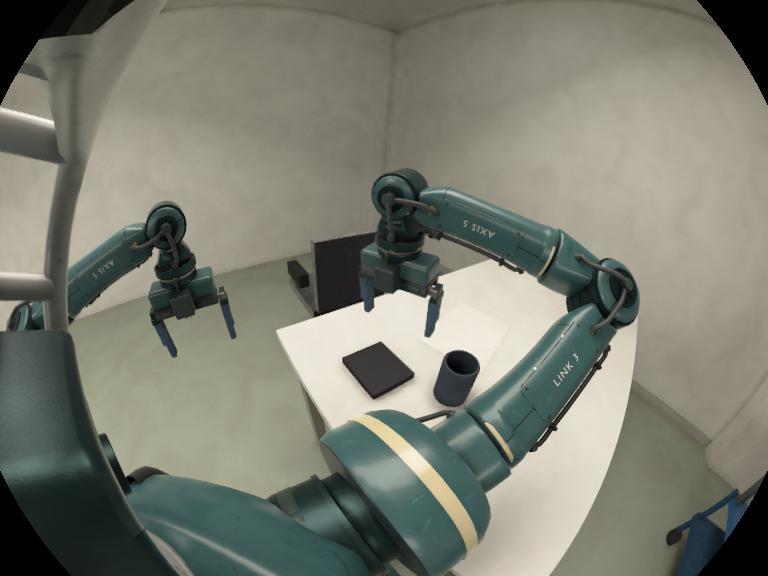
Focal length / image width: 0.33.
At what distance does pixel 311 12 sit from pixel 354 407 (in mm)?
3693

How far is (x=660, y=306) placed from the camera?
3.635ft

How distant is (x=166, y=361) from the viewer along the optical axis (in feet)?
4.583

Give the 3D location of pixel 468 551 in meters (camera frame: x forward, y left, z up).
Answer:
(0.111, -0.063, -0.197)

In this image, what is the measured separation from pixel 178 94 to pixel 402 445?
10.246 ft

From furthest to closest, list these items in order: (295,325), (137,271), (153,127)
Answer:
(137,271), (153,127), (295,325)

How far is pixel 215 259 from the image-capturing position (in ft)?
8.201

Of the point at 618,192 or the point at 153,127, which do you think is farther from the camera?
the point at 153,127

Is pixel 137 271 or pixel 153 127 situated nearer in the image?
pixel 153 127

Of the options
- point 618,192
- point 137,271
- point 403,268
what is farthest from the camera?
point 137,271

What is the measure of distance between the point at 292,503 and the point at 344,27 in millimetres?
3809

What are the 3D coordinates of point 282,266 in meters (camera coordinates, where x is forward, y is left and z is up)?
(2.859, 1.198, 0.254)

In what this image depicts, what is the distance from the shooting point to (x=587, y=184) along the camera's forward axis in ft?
4.672

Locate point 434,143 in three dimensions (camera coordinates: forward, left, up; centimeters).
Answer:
(252.9, -56.7, 162.4)

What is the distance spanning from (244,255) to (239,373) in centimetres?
171.7

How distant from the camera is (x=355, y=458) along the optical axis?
0.149m

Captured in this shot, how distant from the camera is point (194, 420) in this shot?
3.545ft

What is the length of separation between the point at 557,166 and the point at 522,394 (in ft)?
7.139

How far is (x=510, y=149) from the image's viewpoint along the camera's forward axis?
1869 millimetres

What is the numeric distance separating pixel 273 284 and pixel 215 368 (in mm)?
1193

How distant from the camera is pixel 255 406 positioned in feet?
4.175

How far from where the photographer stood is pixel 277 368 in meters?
1.558
